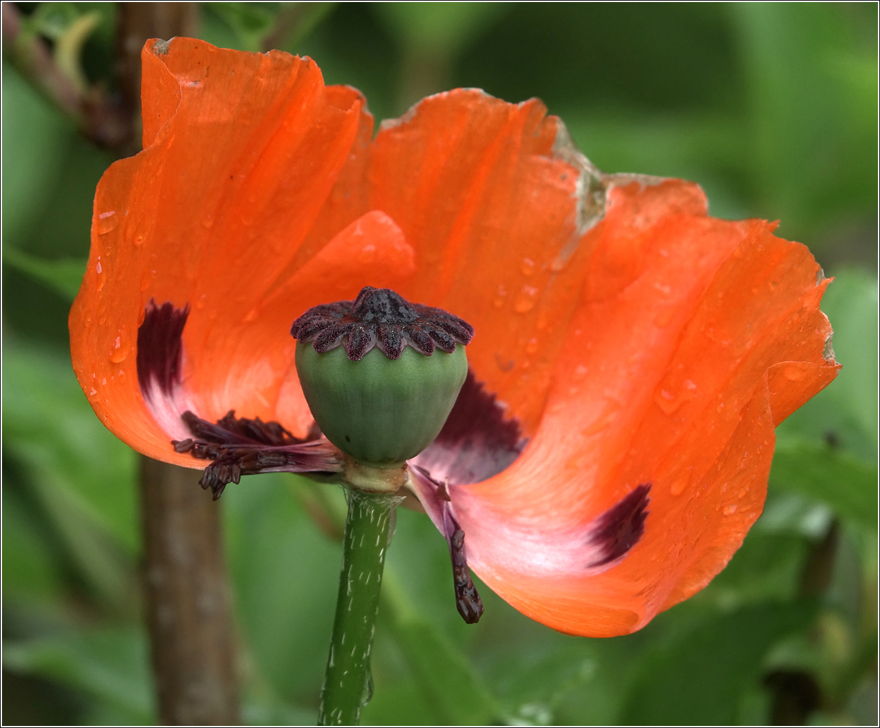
Query: Quick one: depth of the green flower stem located at (356, 607), in centimeters? Roughly is fine.
Result: 23 cm
Query: How far would I have to move to get from the poppy petal located at (655, 414) to the green flower stem located at (356, 607) in a straight line, in centimeters? Roughly is fine.
Result: 5 cm
Query: Find the depth of the poppy petal located at (655, 414). (in centimeters) Roughly is fine.
Result: 25 cm
Query: Tell me the distance from the viewpoint to pixel (572, 542). (in centimeters) Roughly is fine.
Result: 25 cm
Query: Check the photo: how much farther is pixel (58, 81) than pixel (323, 168), in centimeters? Roughly is fine.
Result: 4 cm
Query: In this photo, does the poppy seed capsule located at (380, 373) lie less than 30 cm from the point the shot was taken from?
Result: yes
